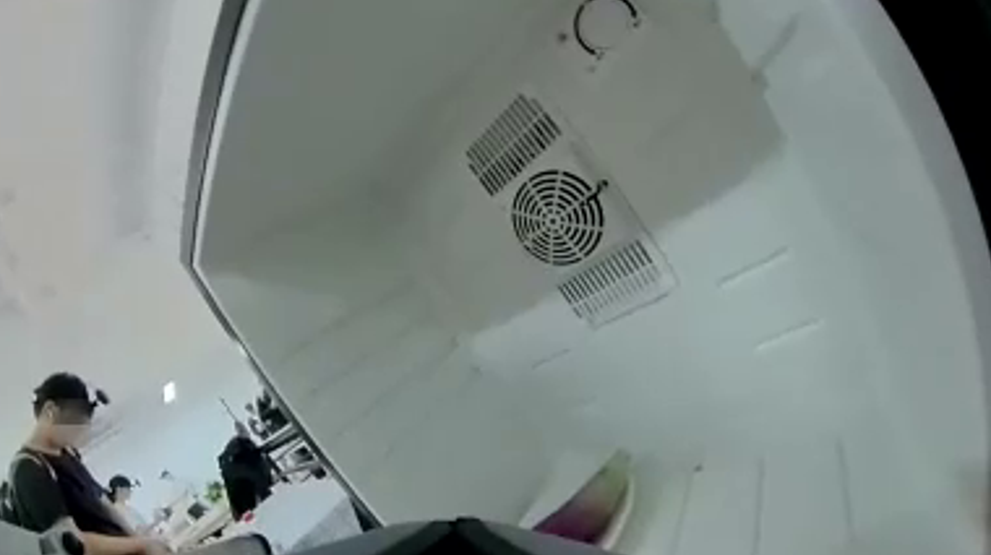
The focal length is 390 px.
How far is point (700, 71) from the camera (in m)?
0.211
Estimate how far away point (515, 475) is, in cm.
42.5
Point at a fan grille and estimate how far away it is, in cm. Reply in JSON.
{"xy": [554, 204], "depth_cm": 32.3}
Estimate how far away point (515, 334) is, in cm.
41.2
